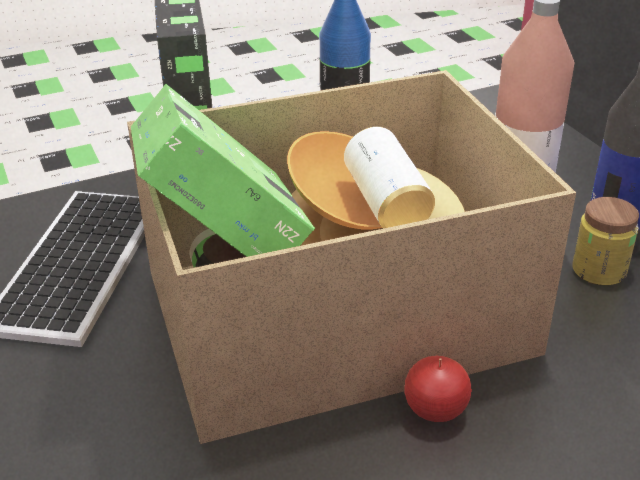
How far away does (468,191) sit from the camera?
108.6 cm

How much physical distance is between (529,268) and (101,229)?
581 mm

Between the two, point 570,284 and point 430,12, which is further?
point 430,12

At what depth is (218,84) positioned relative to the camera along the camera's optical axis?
3027mm

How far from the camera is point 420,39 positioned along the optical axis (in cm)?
332.3

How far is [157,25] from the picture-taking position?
3.332 ft

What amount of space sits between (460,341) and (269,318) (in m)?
0.23

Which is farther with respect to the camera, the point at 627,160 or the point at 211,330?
the point at 627,160

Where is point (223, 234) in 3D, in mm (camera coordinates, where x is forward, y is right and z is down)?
(827, -92, -5)

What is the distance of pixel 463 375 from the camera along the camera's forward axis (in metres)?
0.89

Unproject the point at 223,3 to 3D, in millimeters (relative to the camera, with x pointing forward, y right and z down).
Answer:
(3381, -375, -920)

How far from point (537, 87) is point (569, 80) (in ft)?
0.15

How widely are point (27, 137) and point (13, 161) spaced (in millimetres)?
147

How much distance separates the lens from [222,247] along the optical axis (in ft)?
3.34

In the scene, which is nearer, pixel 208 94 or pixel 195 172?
pixel 195 172

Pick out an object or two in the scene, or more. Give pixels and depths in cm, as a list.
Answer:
- can (388, 178): 93.0 cm
- jar (605, 241): 104.6 cm

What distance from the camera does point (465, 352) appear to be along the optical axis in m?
0.94

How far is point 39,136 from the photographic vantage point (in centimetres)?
274.1
